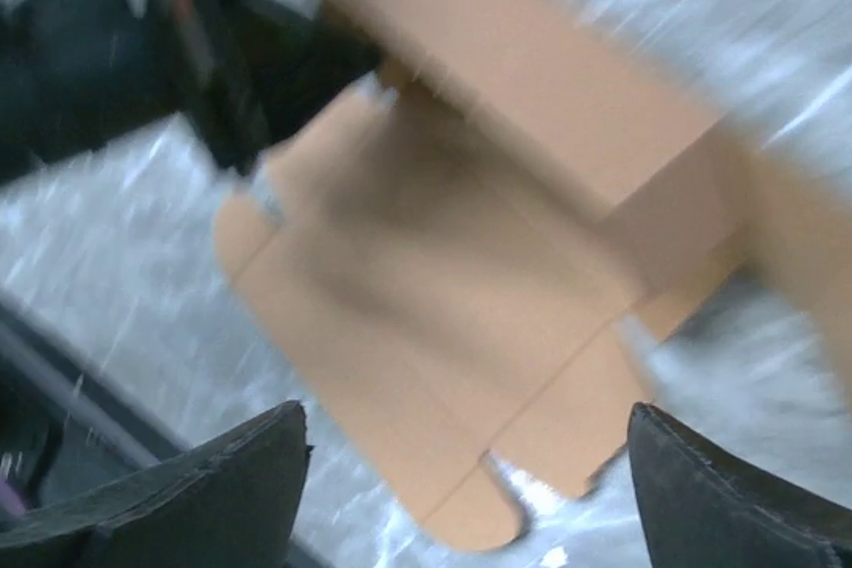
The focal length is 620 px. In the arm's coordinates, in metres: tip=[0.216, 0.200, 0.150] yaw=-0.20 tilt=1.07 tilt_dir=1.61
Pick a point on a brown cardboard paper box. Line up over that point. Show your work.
Brown cardboard paper box: at (541, 194)
Going straight down, the gripper lands at: (604, 423)
Error right in the image ≈ -0.026 m
Error up in the image ≈ 0.110 m
Image right, in the arm's axes = (cos(yaw), sin(yaw)) = (cos(-0.20), sin(-0.20)) = (0.980, -0.199)
Image up, in the arm's axes = (-sin(yaw), cos(yaw)) = (0.199, 0.980)
Move = error right × image right + error up × image up = -0.026 × (0.980, -0.199) + 0.110 × (0.199, 0.980) = (-0.004, 0.113) m
Target = tip + move = (0.216, 0.200) + (-0.004, 0.113) = (0.212, 0.313) m
Length of the move = √((-0.004)² + 0.113²) = 0.113 m
Lined up before the move (within 0.02 m)? 0.113 ≥ 0.02, so no
